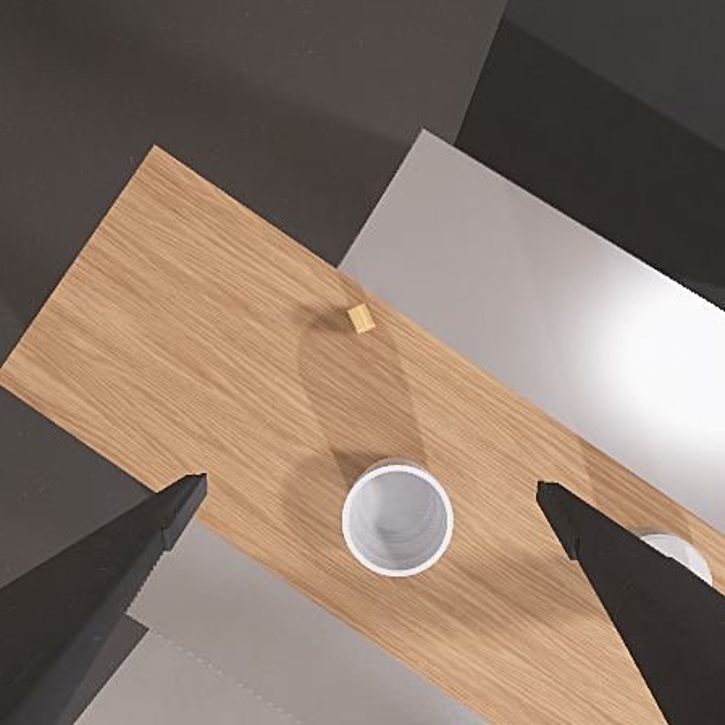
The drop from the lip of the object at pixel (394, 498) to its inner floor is 58 millimeters.
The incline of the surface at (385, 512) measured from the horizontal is 0°.
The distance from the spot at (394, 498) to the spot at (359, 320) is 167 millimeters.
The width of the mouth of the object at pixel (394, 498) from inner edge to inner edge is 76 millimeters.
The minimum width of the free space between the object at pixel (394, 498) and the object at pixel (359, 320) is 105 millimeters.
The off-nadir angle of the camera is 3°.
